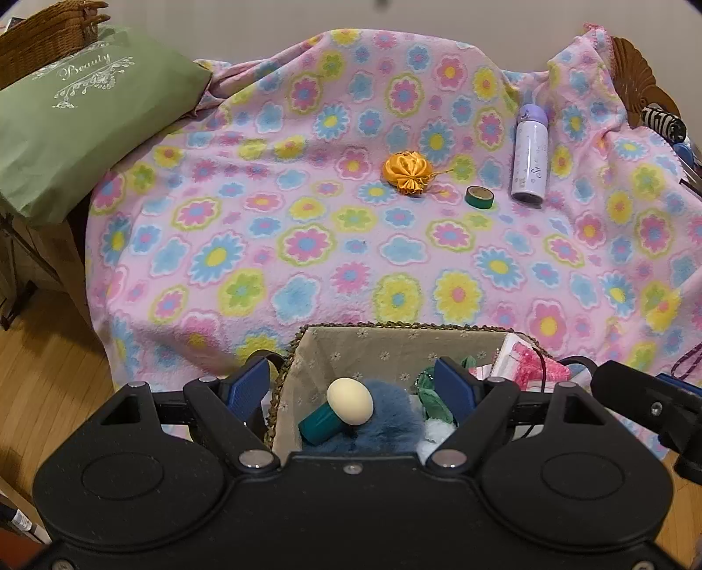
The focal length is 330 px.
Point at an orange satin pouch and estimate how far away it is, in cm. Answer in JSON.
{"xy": [407, 171], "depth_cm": 48.6}
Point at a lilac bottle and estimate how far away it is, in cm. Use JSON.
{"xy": [530, 158], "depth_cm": 47.7}
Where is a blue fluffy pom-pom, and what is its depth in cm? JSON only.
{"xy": [386, 416], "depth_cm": 23.4}
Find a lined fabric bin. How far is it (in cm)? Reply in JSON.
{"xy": [373, 346], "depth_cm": 29.8}
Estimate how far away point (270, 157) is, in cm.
51.5
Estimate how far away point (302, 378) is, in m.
0.254
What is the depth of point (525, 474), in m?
0.050
